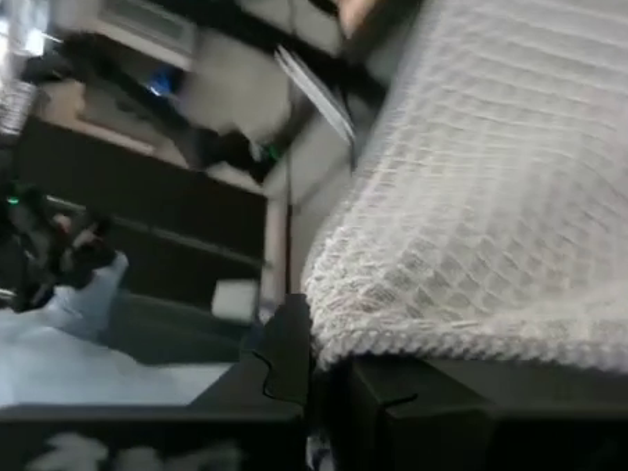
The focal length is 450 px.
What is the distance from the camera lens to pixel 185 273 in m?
2.422

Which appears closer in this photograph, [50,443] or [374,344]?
[50,443]

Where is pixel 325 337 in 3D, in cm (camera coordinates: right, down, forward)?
(0.2, 1.8, 8.0)

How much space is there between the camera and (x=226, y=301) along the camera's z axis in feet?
3.957

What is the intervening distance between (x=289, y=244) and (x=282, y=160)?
6.707ft

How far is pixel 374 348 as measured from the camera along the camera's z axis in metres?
0.075

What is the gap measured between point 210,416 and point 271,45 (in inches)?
24.94

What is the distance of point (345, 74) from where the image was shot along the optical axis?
2.140 feet

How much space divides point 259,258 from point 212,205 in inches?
17.10

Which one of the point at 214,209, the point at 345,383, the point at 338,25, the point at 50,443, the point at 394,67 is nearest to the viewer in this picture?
the point at 50,443

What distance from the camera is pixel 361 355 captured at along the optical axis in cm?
7.3

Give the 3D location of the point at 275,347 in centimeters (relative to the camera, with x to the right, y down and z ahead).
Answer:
(-0.7, 1.8, 7.4)

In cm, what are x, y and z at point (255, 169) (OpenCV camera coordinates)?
(-10.8, -12.0, 81.8)

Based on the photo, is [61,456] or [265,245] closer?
[61,456]

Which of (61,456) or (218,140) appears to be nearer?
(61,456)

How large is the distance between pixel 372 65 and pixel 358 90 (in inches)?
1.40

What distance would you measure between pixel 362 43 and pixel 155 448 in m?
0.675

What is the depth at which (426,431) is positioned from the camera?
0.159 ft

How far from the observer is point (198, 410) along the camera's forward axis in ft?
0.111

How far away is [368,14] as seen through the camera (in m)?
0.646

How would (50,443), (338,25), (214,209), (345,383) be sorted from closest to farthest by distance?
(50,443) < (345,383) < (338,25) < (214,209)

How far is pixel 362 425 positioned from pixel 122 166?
2.712m

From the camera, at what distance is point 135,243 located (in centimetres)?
233.8
